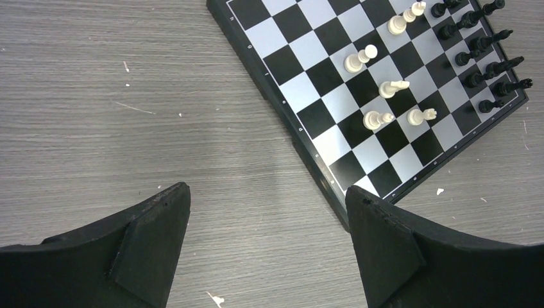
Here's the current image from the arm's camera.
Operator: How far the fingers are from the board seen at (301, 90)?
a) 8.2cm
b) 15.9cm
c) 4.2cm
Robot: b) 15.9cm
